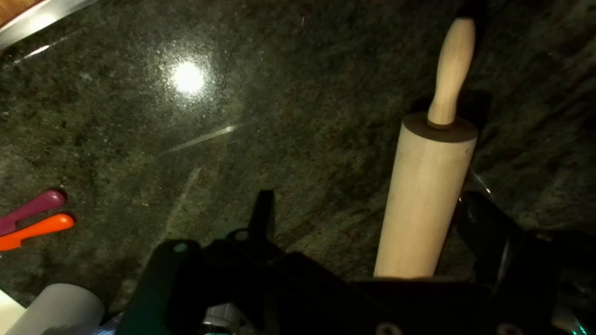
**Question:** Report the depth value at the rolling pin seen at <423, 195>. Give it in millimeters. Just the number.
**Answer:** 298

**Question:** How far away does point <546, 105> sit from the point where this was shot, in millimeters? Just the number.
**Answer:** 317

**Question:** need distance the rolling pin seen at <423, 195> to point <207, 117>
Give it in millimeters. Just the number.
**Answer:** 218

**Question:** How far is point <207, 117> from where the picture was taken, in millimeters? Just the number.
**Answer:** 341

